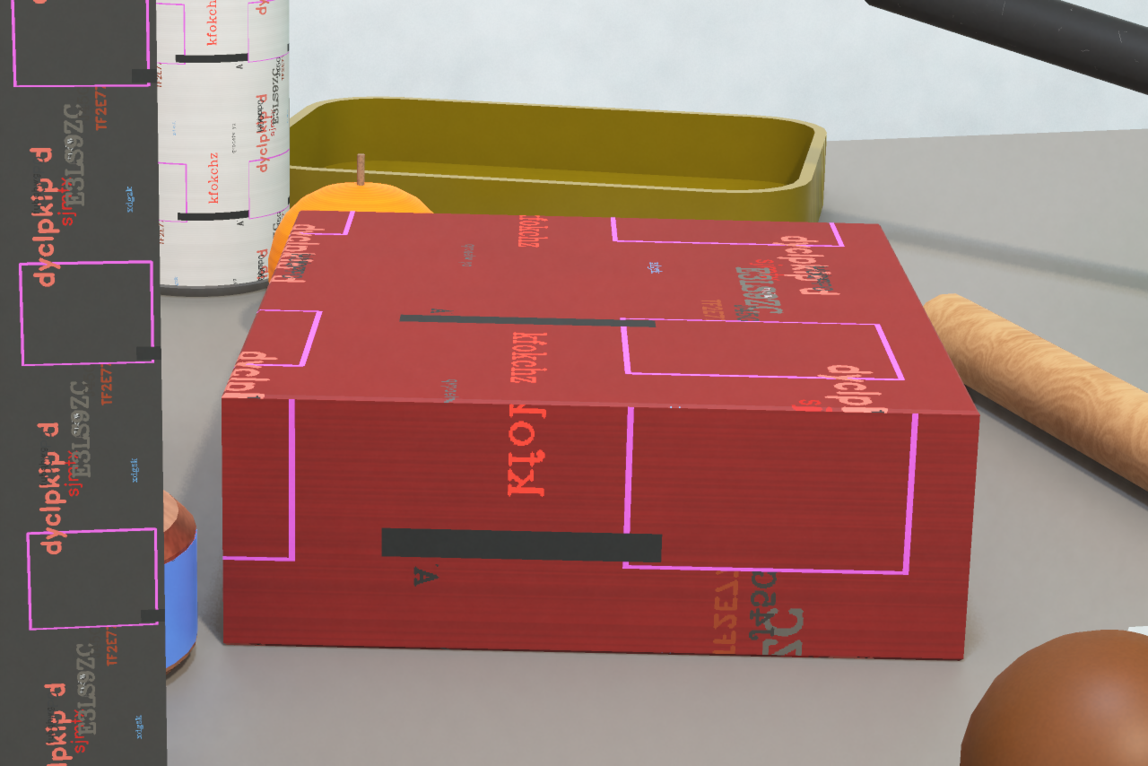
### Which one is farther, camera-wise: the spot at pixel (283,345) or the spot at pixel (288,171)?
the spot at pixel (288,171)

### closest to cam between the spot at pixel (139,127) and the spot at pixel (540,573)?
the spot at pixel (139,127)

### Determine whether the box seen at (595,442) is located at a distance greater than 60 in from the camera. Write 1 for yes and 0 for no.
0

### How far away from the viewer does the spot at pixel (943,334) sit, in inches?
35.3 in

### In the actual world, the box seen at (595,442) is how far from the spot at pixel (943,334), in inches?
10.8 in

